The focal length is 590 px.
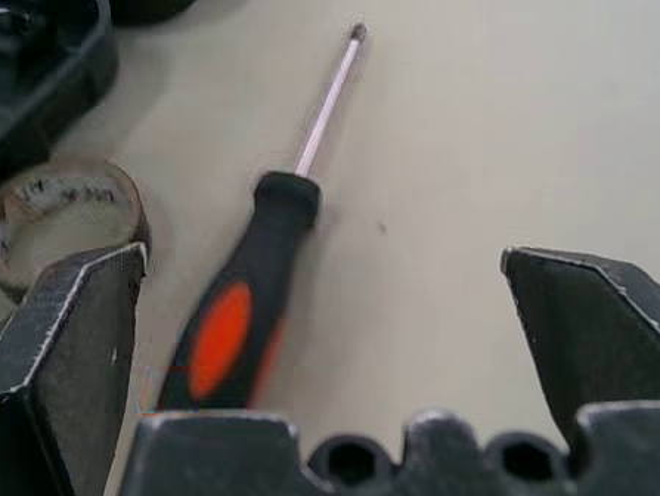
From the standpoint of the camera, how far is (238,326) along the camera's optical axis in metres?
0.16

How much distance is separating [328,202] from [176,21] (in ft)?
0.41

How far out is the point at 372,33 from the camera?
0.867 feet

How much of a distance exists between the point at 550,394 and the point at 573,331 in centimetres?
1.3

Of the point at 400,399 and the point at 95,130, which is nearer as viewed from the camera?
the point at 400,399

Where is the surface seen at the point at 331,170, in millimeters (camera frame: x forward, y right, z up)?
(215, 0, 29)

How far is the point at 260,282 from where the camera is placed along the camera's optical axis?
0.17m

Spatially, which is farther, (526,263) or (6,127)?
(6,127)

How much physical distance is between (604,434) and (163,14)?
257mm

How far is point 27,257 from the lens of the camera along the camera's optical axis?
0.18m

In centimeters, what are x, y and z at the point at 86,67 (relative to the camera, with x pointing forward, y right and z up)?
(20.2, -8.7, 6.5)

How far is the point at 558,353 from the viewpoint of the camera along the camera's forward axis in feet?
0.29

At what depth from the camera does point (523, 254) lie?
0.10 metres

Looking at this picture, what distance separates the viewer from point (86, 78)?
0.20 meters

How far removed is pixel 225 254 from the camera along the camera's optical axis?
19.1 centimetres

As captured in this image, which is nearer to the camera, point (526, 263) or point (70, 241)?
point (526, 263)

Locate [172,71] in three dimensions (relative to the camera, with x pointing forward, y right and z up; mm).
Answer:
(241, -67, 74)

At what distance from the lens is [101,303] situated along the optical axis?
7.8cm

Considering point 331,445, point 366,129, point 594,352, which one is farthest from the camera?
point 366,129

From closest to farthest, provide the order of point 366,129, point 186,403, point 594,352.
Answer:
1. point 594,352
2. point 186,403
3. point 366,129

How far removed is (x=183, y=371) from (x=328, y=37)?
16.9 cm

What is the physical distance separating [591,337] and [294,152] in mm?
154

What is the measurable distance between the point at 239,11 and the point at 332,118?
8.2cm
